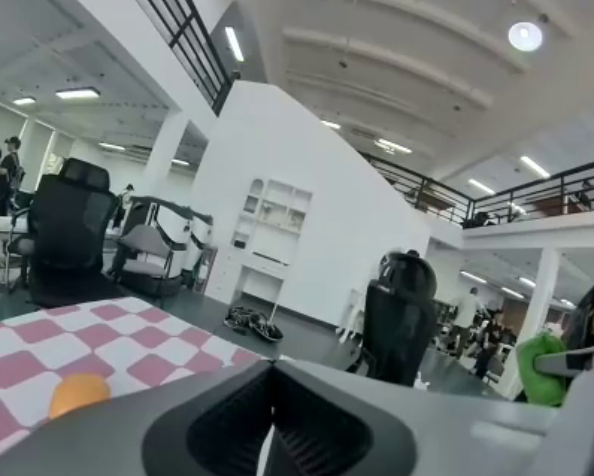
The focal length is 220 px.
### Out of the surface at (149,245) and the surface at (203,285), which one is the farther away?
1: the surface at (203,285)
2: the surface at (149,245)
1

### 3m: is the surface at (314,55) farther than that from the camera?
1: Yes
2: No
1

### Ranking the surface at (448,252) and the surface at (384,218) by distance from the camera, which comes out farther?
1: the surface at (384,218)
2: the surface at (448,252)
2

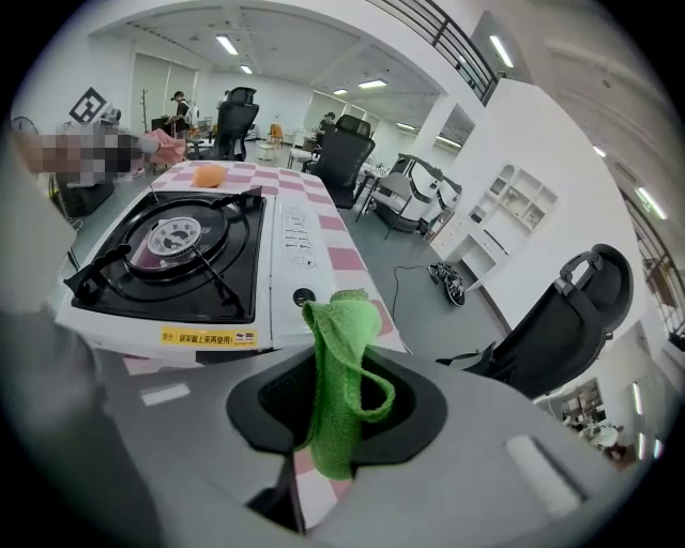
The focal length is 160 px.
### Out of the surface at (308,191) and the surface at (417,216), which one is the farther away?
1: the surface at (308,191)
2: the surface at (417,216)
2

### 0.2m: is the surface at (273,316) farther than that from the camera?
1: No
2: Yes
1

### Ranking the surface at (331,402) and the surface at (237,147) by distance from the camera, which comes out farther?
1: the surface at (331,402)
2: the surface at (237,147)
2

